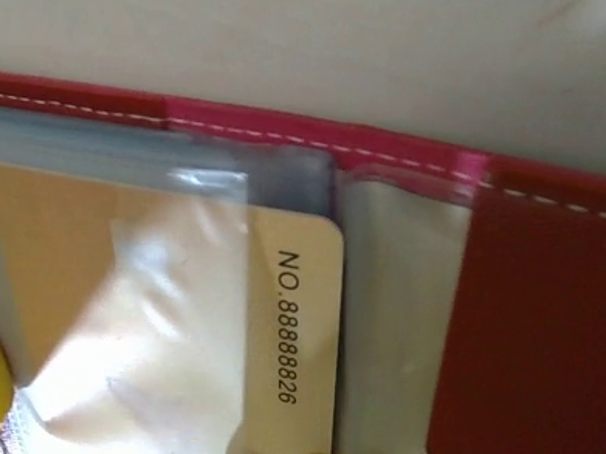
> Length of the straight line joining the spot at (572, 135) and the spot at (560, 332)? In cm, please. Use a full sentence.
Going straight from the spot at (572, 135) to the spot at (560, 332) covers 2.2 centimeters.
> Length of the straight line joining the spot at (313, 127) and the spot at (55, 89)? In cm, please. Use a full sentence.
Going straight from the spot at (313, 127) to the spot at (55, 89) covers 4.2 centimeters.
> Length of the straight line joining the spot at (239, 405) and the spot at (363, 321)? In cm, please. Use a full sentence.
Going straight from the spot at (239, 405) to the spot at (363, 321) covers 2.6 centimeters.
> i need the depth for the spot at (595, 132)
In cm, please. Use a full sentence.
Seen from the camera, the spot at (595, 132) lies at a depth of 6.4 centimeters.
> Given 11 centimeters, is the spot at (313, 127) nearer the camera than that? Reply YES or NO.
YES.
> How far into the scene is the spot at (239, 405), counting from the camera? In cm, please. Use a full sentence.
The distance from the camera to the spot at (239, 405) is 9.3 centimeters.
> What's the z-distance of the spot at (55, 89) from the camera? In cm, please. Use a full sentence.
In this image, the depth of the spot at (55, 89) is roughly 9.0 centimeters.
